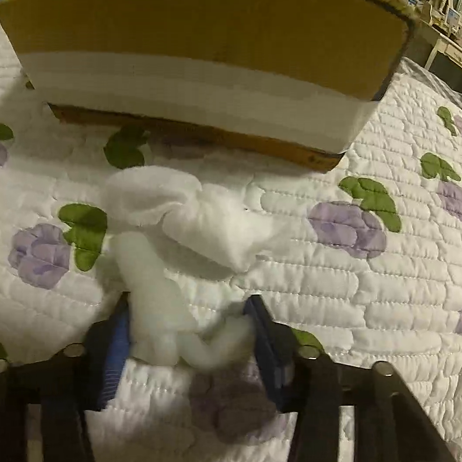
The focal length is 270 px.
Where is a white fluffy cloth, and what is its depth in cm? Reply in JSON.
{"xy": [207, 217], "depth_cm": 11.3}
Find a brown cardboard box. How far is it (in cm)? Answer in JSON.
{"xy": [270, 47], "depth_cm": 8.7}
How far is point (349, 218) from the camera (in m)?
0.14
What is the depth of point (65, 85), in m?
0.14
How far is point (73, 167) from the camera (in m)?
0.17
